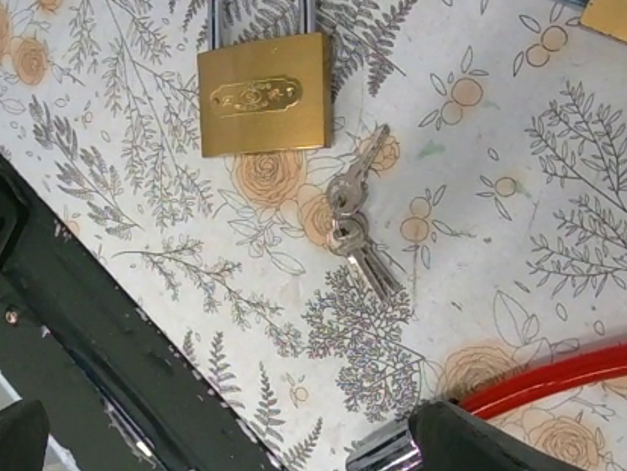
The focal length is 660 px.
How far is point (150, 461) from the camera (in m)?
0.398
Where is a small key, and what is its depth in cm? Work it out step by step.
Pixel: (349, 238)
Edge pixels: (335, 224), (398, 287)
Size in the image = sqrt((398 - 335)**2 + (287 - 224)**2) = 89 px
Actual size ~ 4.2 cm
Depth = focal length * actual size / size in the image = 660 * 4.2 / 89 = 31.1 cm
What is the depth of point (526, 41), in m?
0.260
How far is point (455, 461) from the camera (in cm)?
12.6
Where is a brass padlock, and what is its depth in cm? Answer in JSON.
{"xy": [264, 76], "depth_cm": 30.2}
